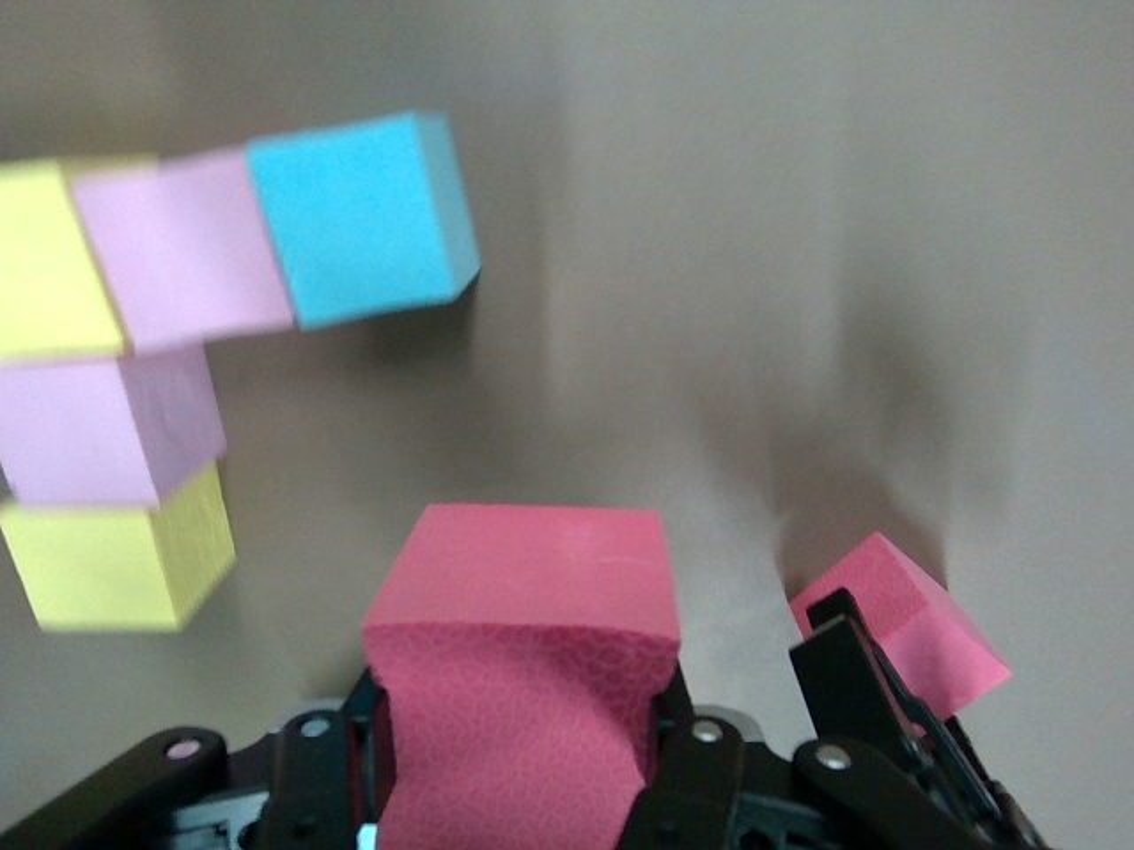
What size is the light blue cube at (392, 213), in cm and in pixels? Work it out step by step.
Real span ~ 7.5 cm
Opposite edges: (272, 236), (465, 200)
Span in pixels = sqrt((465 - 272)**2 + (236 - 200)**2) = 196 px
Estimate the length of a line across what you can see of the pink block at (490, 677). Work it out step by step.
Real span ~ 5.5 cm
Opposite edges: (376, 677), (670, 677)
Span in pixels = 670 - 376 = 294 px
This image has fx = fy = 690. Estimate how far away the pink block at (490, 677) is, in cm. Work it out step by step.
Distance from the camera = focal length * real span / span in pixels = 690 * 5.5 / 294 = 12.9 cm
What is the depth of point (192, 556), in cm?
31.4
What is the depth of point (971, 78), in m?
0.263
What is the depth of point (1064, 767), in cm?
40.0
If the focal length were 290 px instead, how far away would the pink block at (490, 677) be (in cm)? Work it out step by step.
Distance from the camera = focal length * real span / span in pixels = 290 * 5.5 / 294 = 5.4 cm
